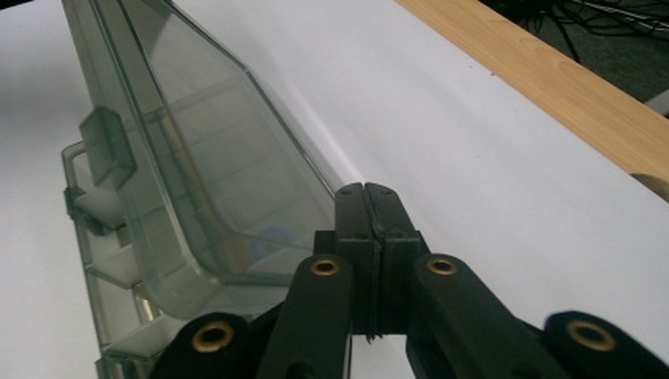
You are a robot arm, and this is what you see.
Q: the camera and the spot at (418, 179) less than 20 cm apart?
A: No.
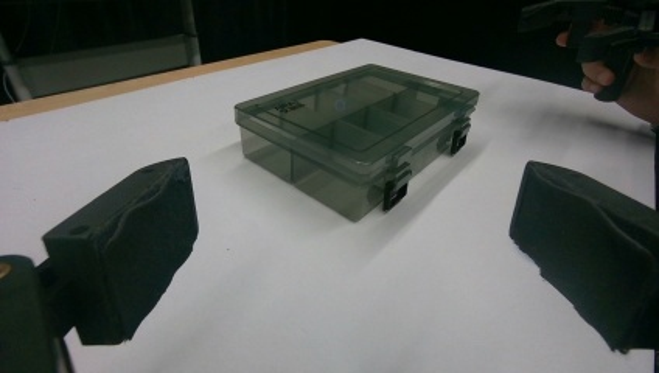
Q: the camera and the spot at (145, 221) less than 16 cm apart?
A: Yes.
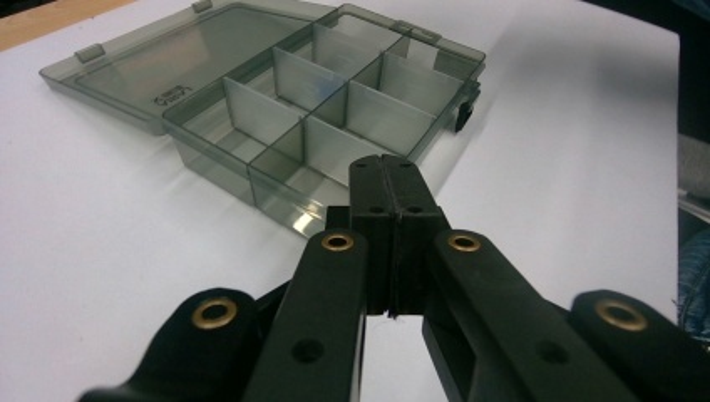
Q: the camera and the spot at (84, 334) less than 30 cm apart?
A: Yes.
